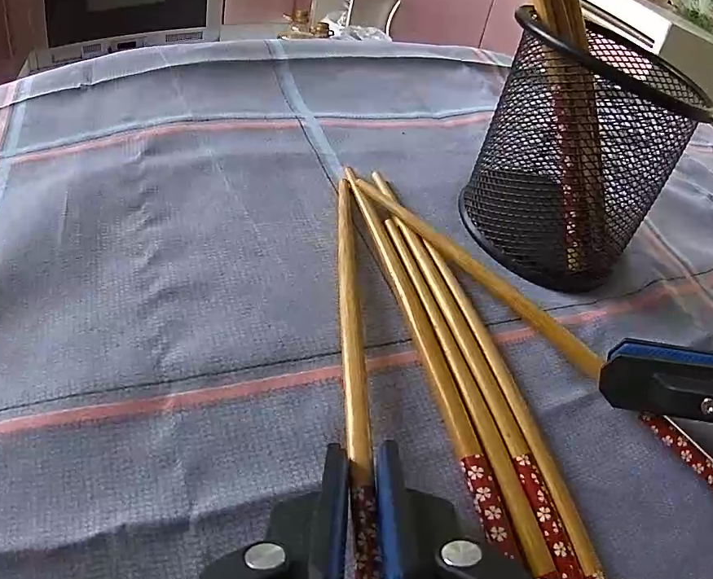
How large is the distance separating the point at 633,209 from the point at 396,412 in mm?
126

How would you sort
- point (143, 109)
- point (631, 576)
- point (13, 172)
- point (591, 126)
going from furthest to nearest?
point (143, 109) → point (13, 172) → point (591, 126) → point (631, 576)

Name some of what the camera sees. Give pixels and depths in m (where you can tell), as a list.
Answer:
- checked cloth (69, 259): 0.167 m
- black mesh holder (587, 161)

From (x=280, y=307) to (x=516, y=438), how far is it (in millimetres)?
89

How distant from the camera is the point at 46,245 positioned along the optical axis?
169 millimetres

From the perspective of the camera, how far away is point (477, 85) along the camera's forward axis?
0.325 meters

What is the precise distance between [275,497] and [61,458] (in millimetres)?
63

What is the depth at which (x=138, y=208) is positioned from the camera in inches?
7.56

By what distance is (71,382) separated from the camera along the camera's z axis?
0.441 feet

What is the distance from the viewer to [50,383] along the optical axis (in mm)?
133

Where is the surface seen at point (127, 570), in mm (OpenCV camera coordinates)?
(-58, 69, 102)

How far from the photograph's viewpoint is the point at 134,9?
1.873m

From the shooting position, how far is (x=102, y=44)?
192.5 cm

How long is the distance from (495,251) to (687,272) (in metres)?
0.123

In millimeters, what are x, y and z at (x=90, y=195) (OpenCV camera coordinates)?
(-114, -42, 192)

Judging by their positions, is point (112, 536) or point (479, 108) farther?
point (479, 108)

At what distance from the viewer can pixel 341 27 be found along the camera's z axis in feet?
5.367

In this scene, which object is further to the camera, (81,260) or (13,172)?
(13,172)
